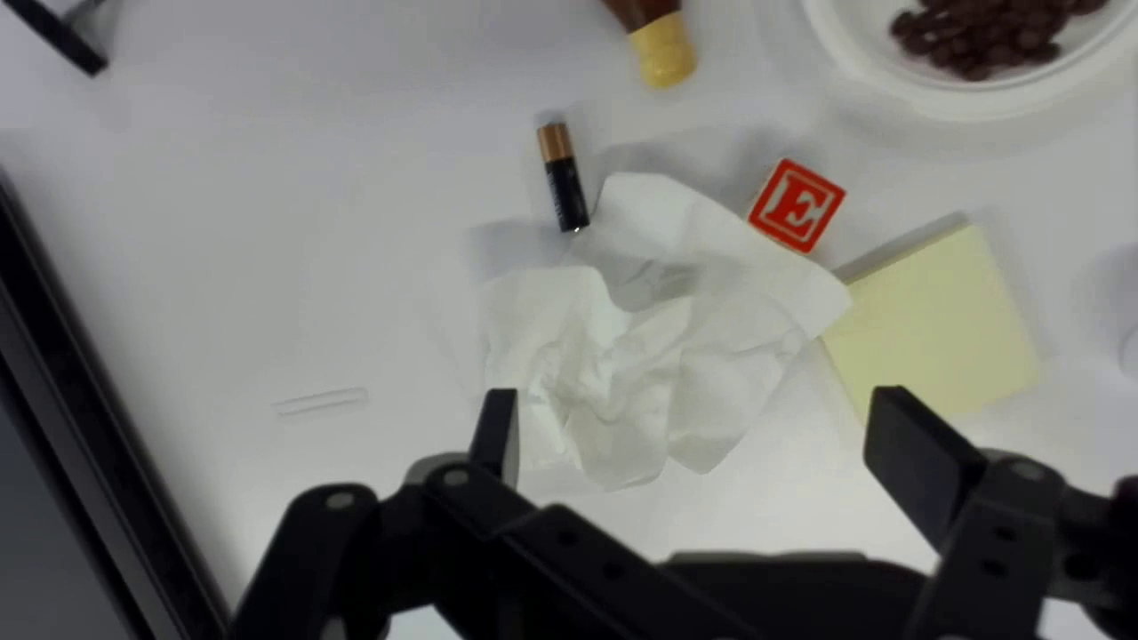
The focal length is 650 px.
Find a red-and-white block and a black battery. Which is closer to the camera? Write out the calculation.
Red-and-white block: pixel (796, 205), depth ≈ 26.7 cm
Black battery: pixel (565, 183), depth ≈ 30.1 cm
Comparison: 26.7 < 30.1
Closer: red-and-white block
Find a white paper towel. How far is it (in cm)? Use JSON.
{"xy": [658, 348], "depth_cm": 30.6}
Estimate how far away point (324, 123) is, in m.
0.32
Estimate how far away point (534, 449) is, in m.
0.34
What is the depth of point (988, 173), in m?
0.28
